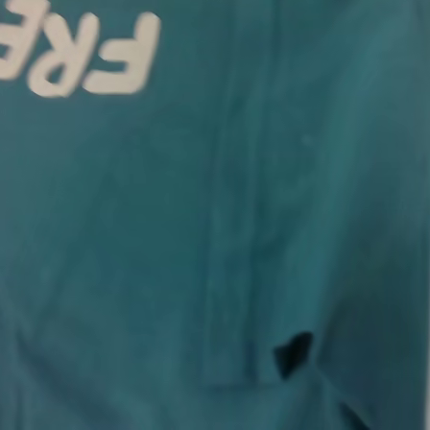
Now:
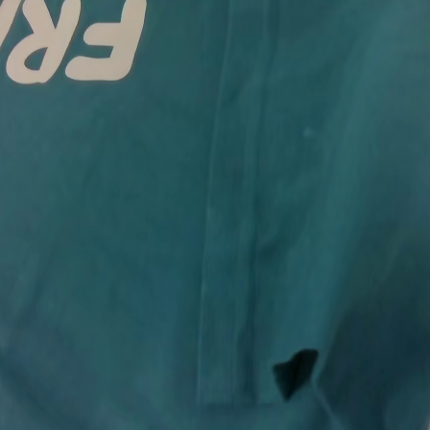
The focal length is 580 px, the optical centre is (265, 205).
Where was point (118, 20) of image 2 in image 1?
[131, 37]
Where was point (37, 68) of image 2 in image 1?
[58, 82]
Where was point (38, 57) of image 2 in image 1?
[59, 71]
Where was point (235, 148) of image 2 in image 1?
[241, 155]
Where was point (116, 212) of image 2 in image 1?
[132, 215]
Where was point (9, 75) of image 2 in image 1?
[31, 88]
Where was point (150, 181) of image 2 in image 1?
[162, 186]
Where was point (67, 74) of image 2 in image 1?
[86, 87]
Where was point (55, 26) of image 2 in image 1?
[73, 43]
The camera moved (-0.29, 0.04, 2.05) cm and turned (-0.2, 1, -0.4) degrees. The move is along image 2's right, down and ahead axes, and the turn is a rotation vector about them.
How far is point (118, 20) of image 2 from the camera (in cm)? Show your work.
Match in image 1: (131, 37)
Lens distortion: small
Corrected for the turn = (131, 37) rotated by (0.2, -1, 0.4) degrees = (121, 33)
Disparity in y = 33 − 20 = 13 px
Pixels from centre = 33 − 205 = -172 px
Depth = (focal length × move down − pixels from centre × move ahead) / disparity = (580 × 0.04 − (-172) × 2.05) / 13 = (23.2 − (-352.6)) / 13 = 375.8 / 13 = 28.9 cm
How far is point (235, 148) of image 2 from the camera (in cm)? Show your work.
Match in image 1: (241, 155)
Lens distortion: small
Corrected for the turn = (241, 155) rotated by (0.2, -1, 0.4) degrees = (231, 153)
Disparity in y = 153 − 148 = 5 px, too small to triangulate
Estimated depth ≈ 24.6 cm
